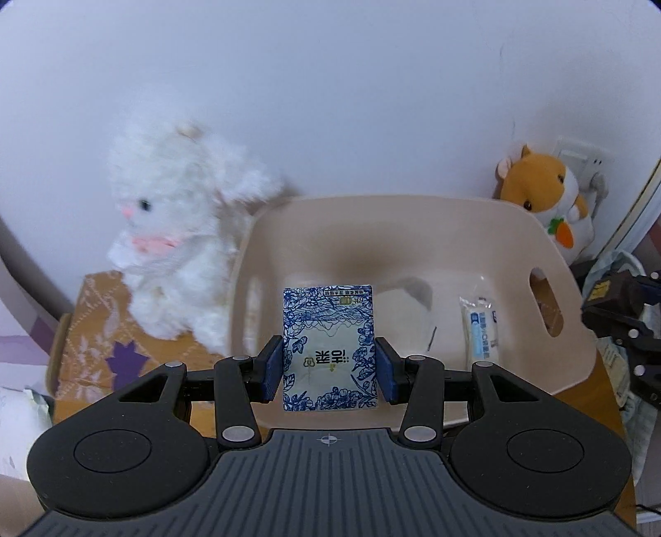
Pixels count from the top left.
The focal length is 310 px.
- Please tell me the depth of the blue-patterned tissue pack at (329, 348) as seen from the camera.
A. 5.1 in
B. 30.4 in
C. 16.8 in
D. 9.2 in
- A.
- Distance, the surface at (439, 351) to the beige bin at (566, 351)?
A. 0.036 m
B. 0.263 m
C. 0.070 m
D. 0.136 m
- D.
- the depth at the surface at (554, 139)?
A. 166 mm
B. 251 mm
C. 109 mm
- B.
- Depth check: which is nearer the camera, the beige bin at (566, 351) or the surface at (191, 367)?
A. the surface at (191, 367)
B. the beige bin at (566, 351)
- B.
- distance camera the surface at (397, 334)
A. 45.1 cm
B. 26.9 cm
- B.
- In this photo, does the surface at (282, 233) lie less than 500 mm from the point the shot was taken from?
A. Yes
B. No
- A.
